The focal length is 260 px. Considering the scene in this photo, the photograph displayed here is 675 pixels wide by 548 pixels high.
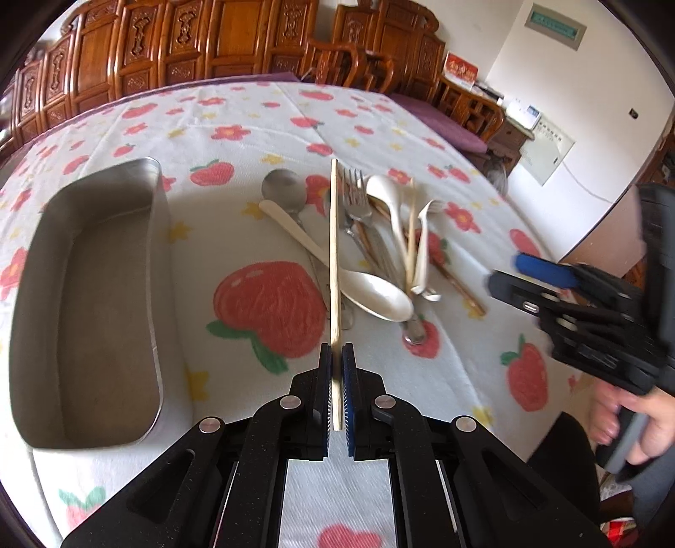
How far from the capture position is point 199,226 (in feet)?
0.637

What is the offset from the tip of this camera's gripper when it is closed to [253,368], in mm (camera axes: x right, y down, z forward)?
(-51, 15, 17)

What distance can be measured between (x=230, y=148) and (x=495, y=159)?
1.655m

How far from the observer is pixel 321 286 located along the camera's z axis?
0.630 feet

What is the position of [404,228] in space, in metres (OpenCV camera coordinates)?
(0.068, -0.059, 0.253)

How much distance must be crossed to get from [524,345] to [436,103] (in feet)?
5.175

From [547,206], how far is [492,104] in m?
0.789

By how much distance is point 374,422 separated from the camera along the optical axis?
0.243ft

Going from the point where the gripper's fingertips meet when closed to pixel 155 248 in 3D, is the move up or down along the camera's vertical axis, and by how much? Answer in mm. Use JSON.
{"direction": "up", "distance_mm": 57}

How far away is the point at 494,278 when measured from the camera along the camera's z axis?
0.482ft

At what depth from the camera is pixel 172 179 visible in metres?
0.218

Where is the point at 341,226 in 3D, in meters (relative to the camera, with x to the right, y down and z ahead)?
(0.004, -0.055, 0.232)

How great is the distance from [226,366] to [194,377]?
0.022 m

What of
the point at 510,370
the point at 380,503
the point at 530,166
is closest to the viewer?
the point at 380,503

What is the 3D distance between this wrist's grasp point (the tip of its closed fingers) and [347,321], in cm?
5.3

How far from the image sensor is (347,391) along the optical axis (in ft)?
0.283

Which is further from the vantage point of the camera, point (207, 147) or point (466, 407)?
point (207, 147)

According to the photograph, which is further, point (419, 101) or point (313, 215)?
point (419, 101)

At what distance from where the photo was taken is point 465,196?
0.343 meters

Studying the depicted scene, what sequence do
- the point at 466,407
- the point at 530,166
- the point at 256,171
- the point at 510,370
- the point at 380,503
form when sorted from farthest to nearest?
the point at 530,166 → the point at 256,171 → the point at 510,370 → the point at 466,407 → the point at 380,503

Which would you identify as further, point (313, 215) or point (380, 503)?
point (313, 215)

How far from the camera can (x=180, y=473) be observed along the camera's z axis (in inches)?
1.85

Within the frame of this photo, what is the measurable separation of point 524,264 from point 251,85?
0.620 m

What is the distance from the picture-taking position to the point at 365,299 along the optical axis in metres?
0.189

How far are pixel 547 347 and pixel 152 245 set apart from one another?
37.6cm

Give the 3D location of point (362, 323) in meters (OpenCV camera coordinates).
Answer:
(0.018, 0.027, 0.184)

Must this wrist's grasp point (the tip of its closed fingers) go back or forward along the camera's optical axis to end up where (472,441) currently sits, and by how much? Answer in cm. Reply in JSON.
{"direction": "back", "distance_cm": 7.4}
